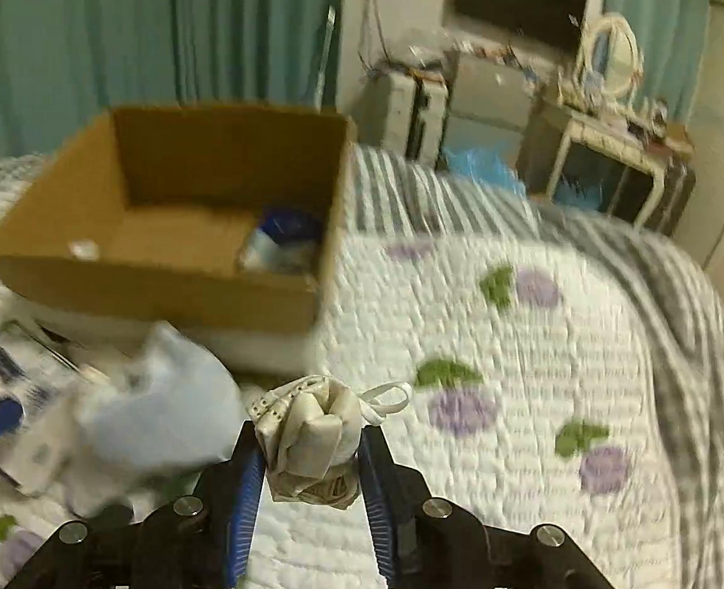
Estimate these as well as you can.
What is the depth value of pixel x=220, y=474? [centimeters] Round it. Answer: approximately 8 cm
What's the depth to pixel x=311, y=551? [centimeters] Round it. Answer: approximately 17 cm
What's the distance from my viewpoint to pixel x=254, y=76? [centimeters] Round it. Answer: approximately 184 cm
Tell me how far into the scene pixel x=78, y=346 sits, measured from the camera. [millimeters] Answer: approximately 197 mm
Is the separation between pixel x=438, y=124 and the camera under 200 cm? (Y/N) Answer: Y
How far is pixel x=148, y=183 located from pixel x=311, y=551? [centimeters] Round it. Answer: approximately 34 cm
